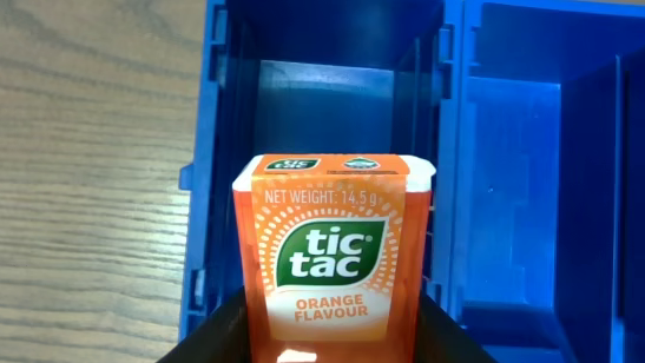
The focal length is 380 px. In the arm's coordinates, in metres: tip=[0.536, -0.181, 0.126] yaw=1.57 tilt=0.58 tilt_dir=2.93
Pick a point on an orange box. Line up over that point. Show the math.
Orange box: at (335, 265)
Going straight down, the gripper lands at: (325, 312)
Error right in the image ≈ 0.000 m
Error up in the image ≈ 0.015 m
Image right, in the arm's axes = (cos(yaw), sin(yaw)) = (cos(1.57), sin(1.57)) = (0.001, 1.000)
Image up, in the arm's axes = (-sin(yaw), cos(yaw)) = (-1.000, 0.001)
Move = error right × image right + error up × image up = 0.000 × (0.001, 1.000) + 0.015 × (-1.000, 0.001) = (-0.015, 0.000) m
Goal = tip + move = (0.536, -0.181) + (-0.015, 0.000) = (0.521, -0.181) m
Length of the move = √((-0.015)² + 0.000²) = 0.015 m
Lined up to begin with (within 0.02 m)? 0.015 < 0.02, so yes
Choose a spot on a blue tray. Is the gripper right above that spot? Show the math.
Blue tray: at (451, 87)
Going straight down, the gripper lands at: (325, 312)
Error right in the image ≈ 0.049 m
Error up in the image ≈ 0.073 m
Image right, in the arm's axes = (cos(yaw), sin(yaw)) = (cos(1.57), sin(1.57)) = (0.001, 1.000)
Image up, in the arm's axes = (-sin(yaw), cos(yaw)) = (-1.000, 0.001)
Move = error right × image right + error up × image up = 0.049 × (0.001, 1.000) + 0.073 × (-1.000, 0.001) = (-0.073, 0.049) m
Goal = tip + move = (0.536, -0.181) + (-0.073, 0.049) = (0.463, -0.132) m
Length of the move = √((-0.073)² + 0.049²) = 0.088 m
Lined up (within 0.02 m)? 0.088 ≥ 0.02, so no
